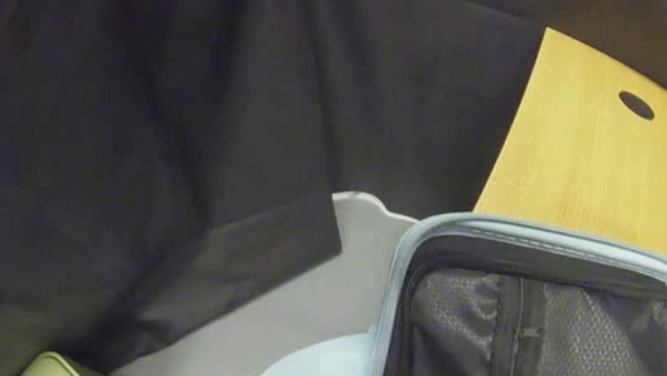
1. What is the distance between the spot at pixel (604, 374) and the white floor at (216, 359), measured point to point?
around 86.9 cm
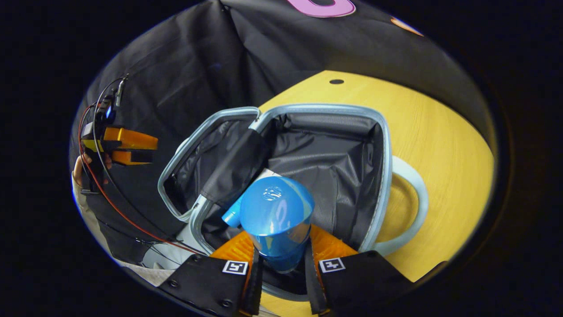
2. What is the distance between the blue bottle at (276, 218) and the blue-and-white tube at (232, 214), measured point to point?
around 16.1 cm
